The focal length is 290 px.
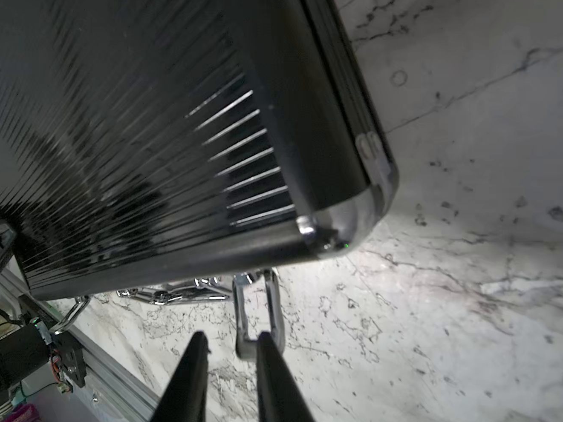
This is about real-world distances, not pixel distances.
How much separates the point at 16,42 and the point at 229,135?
14.7 cm

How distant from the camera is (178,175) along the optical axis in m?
0.090

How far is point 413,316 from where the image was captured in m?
0.142

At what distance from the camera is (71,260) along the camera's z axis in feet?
0.514

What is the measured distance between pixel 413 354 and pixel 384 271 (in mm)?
39

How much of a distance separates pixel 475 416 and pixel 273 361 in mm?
111

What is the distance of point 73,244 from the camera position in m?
0.150

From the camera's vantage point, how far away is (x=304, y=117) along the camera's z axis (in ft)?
0.222

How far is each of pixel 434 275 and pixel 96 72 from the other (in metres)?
0.157

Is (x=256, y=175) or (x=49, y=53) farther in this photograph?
(x=49, y=53)

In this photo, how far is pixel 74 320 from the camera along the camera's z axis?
336 millimetres

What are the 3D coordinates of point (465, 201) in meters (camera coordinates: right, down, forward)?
(0.068, -0.004, 0.121)

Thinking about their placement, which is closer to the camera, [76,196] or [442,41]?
[442,41]

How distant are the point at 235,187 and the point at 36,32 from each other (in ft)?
0.419

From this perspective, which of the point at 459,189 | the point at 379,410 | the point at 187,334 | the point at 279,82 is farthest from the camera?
the point at 187,334

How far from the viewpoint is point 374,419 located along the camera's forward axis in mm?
166

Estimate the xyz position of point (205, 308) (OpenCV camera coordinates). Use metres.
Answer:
(-0.057, 0.066, 0.207)

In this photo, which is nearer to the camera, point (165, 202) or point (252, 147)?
point (252, 147)

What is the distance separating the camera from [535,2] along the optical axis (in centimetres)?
9.8

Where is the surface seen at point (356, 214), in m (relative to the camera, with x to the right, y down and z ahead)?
(0.017, 0.000, 0.072)

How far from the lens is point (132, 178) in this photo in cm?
10.4

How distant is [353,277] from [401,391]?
56 millimetres

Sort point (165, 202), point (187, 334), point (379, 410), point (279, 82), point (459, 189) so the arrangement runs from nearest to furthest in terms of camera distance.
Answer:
1. point (279, 82)
2. point (165, 202)
3. point (459, 189)
4. point (379, 410)
5. point (187, 334)
